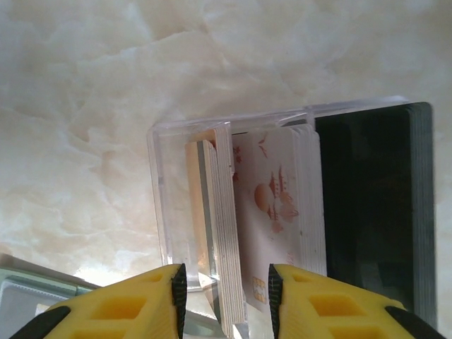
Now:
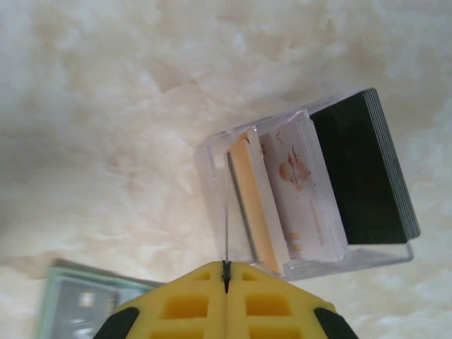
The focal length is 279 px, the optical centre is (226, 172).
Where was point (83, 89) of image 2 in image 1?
[39, 19]
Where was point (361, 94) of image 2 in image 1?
moved
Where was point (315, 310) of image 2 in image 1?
on the gripper
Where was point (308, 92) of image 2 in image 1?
[369, 64]
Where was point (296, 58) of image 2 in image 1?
[359, 8]
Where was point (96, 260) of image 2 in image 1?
[55, 261]
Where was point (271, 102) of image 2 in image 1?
[314, 71]
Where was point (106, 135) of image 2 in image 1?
[72, 94]
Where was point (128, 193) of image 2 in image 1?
[101, 179]
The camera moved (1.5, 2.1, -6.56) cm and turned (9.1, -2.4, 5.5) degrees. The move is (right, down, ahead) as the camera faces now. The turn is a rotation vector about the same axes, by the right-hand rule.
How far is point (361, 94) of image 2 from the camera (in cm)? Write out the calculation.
In image 1: it moved, so can't triangulate
Depth ≈ 15.3 cm
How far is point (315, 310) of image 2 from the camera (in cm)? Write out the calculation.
In image 1: it moves with the camera, so can't triangulate
Depth ≈ 6.2 cm
